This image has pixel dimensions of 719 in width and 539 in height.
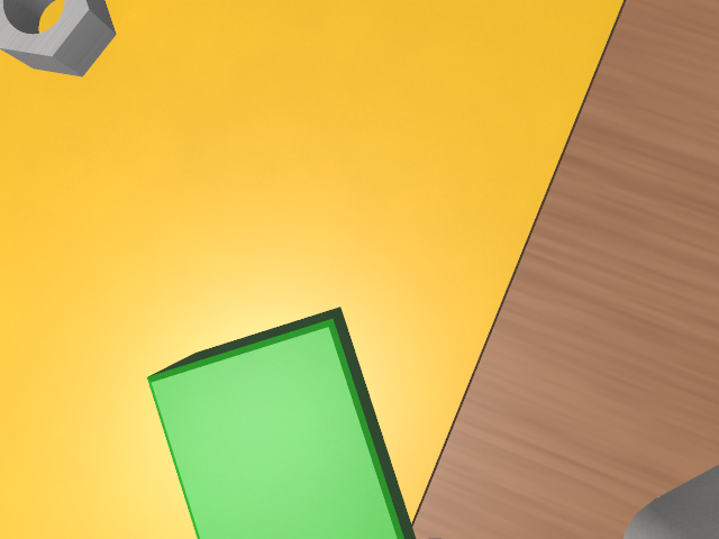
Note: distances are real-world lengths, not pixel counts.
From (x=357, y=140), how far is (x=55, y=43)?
0.099 m

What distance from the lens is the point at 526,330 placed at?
158 millimetres

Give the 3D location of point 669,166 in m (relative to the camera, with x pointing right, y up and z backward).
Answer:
(0.092, 0.031, -0.158)

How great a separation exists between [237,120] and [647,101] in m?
0.127

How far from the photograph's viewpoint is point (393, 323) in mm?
162

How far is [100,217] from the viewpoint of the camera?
0.163 meters

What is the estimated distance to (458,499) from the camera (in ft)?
0.522

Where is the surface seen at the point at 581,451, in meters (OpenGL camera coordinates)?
(0.067, -0.056, -0.159)

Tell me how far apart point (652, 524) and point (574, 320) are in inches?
2.40

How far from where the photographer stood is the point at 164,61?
6.38 inches

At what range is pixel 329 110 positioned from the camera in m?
0.162

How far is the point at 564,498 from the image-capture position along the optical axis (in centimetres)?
15.9

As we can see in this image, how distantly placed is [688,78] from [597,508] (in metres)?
0.132

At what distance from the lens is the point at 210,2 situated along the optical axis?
16.2 centimetres
